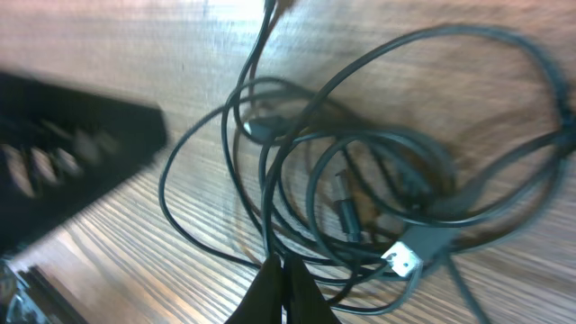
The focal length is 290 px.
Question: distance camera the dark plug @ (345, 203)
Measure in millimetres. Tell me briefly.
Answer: Around 148 millimetres.

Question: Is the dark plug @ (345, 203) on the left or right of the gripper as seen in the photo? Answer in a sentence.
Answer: Pretty sure it's right.

